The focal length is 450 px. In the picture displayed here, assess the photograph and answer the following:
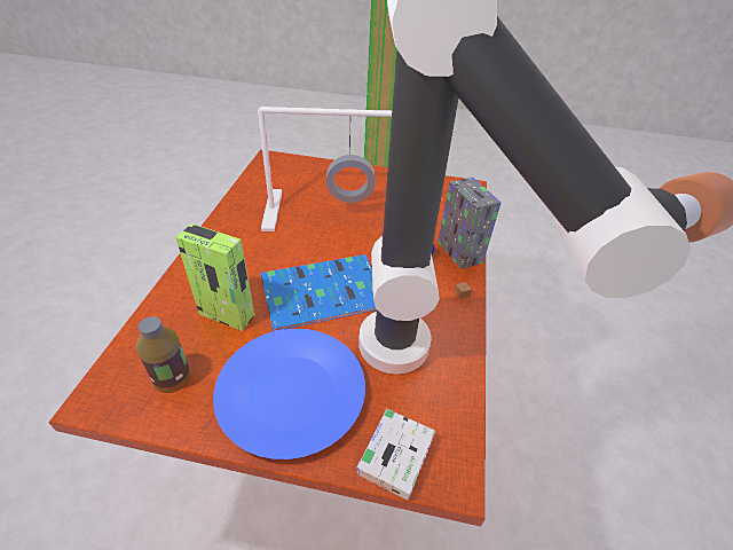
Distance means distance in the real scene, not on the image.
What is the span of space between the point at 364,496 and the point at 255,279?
1.527ft

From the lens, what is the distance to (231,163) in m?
2.75

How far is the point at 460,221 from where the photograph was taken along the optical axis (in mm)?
914

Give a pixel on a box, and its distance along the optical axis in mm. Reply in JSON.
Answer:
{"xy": [395, 454], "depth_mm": 637}

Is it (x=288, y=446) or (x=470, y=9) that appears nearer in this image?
(x=470, y=9)

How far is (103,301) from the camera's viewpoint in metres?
1.89

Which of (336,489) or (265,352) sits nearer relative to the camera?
(336,489)

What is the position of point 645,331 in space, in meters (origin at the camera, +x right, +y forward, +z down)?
(1.172, 1.911, 0.238)

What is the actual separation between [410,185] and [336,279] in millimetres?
403

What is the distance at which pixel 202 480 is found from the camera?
1385 mm

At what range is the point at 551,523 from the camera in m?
1.34

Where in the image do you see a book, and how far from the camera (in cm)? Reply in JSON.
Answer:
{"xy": [318, 291], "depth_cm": 88.1}

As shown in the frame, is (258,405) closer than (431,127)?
No

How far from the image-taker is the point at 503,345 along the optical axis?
71.74 inches

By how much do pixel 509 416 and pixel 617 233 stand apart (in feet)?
4.34

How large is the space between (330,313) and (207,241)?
0.26 metres

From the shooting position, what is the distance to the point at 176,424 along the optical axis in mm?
678

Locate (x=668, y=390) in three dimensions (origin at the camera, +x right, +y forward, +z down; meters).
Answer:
(1.130, 1.703, 0.431)

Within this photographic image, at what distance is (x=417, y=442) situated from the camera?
651 millimetres

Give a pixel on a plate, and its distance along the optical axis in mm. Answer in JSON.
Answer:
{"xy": [289, 393], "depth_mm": 720}
